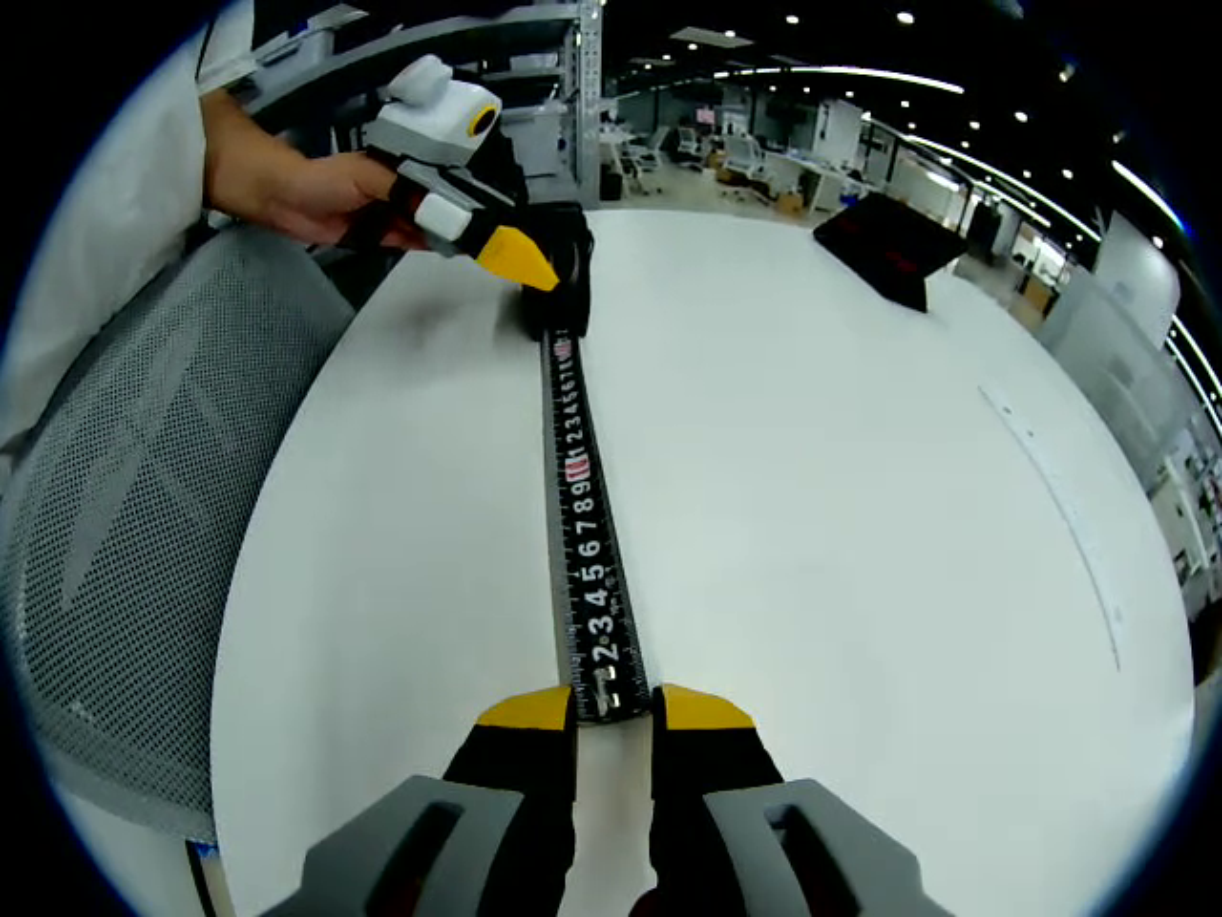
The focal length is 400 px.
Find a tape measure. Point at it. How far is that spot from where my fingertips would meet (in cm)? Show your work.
Where the fingertips would meet: pixel (629, 669), depth ≈ 12.5 cm
Tape measure: pixel (587, 572), depth ≈ 14.5 cm
Forward = object depth - fingertip depth = 14.5 - 12.5 = 2.0 cm
Right of the fingertips ≈ -1.5 cm
Down from the fingertips ≈ -3.0 cm
Straight-line distance = √(forward² + right² + down²) = √(2.0² + (-1.5)² + (-3.0)²) = 3.9 cm
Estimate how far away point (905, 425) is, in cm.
21.9
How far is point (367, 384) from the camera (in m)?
0.240
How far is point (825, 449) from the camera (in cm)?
20.3
